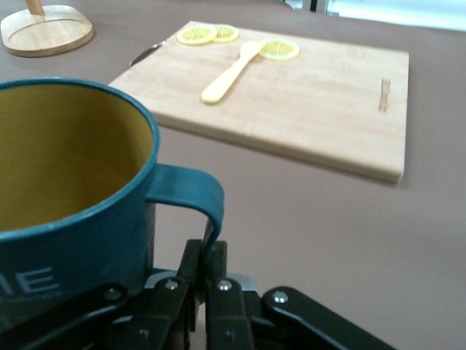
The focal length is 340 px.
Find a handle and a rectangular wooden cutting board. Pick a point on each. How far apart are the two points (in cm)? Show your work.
Handle: at (177, 185), depth ≈ 11.0 cm
Rectangular wooden cutting board: at (329, 106), depth ≈ 35.6 cm
Offset across the image ≈ 13.7 cm
Depth offset = 35.6 - 11.0 = 24.6 cm
Distance = sqrt(offset across the image^2 + depth offset^2) = sqrt(13.7^2 + 24.6^2) = 28.2 cm
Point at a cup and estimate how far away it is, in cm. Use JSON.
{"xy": [58, 181], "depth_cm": 14.9}
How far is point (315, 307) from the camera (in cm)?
10.7
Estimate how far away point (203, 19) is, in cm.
58.7
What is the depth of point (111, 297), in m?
0.11
